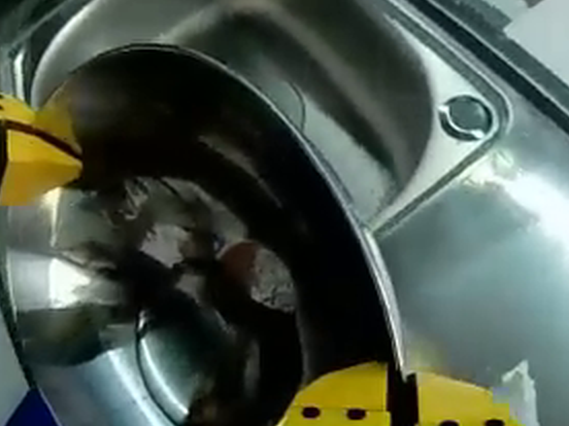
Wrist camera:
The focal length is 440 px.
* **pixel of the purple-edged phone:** Not found.
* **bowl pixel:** (178, 285)
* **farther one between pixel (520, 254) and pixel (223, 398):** Pixel (520, 254).
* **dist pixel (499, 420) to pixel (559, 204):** 0.217 m.
